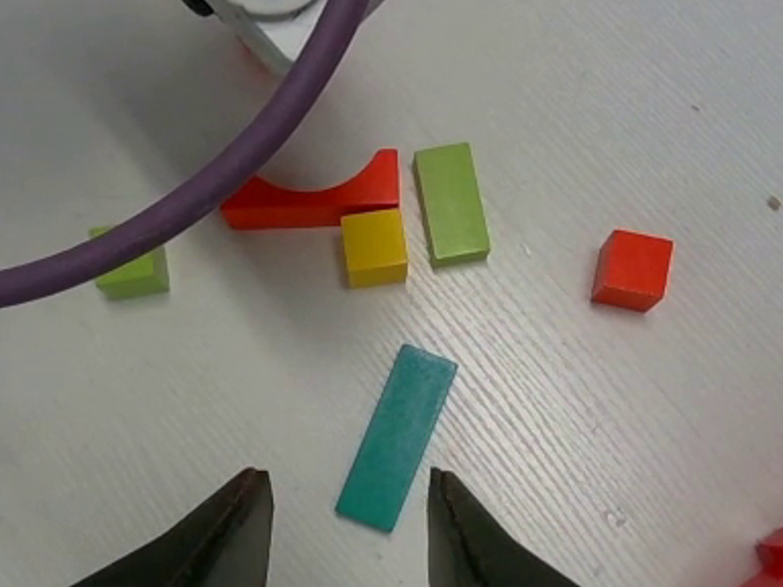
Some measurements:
Question: Could you tell me whether the teal bar near (410, 404) would fit into a gap 0.06 meters wide? Write 1 for yes and 0 for no.
Answer: 1

Question: Planning a pinch grasp on the lime-green bar near (447, 174): how wide is it in m?
Answer: 0.024 meters.

Question: Looking at this photo, what's the depth of the teal bar near (410, 404) in m?
Answer: 0.333 meters.

Question: Is the orange-red cube near (633, 272)'s width bigger than 0.01 meters? Write 1 for yes and 0 for no.
Answer: 1

Question: Ignore everything else; how wide is the yellow cube near (370, 235) in m?
Answer: 0.024 meters.

